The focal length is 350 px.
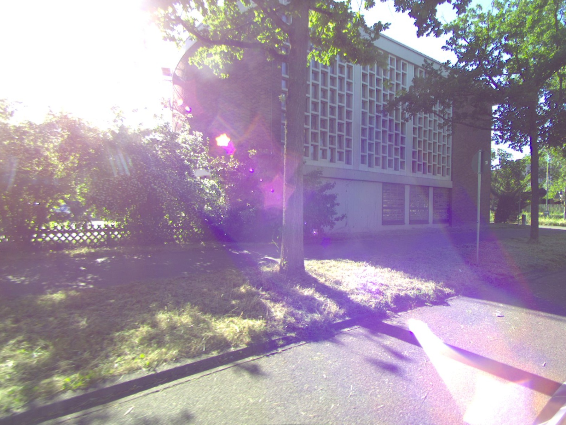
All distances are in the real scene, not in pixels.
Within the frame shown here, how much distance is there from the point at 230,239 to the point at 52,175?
238 inches

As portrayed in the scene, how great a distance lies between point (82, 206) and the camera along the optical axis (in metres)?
9.72

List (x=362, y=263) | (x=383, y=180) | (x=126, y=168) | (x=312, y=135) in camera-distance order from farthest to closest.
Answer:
(x=383, y=180) > (x=312, y=135) > (x=126, y=168) > (x=362, y=263)

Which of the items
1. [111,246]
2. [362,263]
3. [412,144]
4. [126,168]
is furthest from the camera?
[412,144]

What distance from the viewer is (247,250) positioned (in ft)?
34.9

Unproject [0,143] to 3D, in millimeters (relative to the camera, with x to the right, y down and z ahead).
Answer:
(-6915, -1620, 8802)

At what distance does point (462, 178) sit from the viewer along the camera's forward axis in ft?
78.6

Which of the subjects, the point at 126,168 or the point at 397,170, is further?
the point at 397,170

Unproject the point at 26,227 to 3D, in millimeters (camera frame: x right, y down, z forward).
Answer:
(-7235, 402, 10144)

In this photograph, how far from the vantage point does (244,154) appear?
591 inches

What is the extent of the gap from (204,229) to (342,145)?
27.8 ft

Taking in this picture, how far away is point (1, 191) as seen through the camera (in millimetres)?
9095

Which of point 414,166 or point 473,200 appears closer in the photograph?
point 414,166

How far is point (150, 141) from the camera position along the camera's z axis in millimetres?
10113

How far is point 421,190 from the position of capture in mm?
21446

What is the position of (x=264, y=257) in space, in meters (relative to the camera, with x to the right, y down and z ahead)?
(-0.50, 1.15, 9.40)

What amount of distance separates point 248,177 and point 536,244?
432 inches

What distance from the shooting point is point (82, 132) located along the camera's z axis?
9811 mm

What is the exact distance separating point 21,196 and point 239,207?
21.0 feet

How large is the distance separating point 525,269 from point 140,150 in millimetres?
10676

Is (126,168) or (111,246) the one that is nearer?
(126,168)

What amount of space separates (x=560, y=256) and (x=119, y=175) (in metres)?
13.0

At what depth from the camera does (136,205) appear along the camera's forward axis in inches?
435
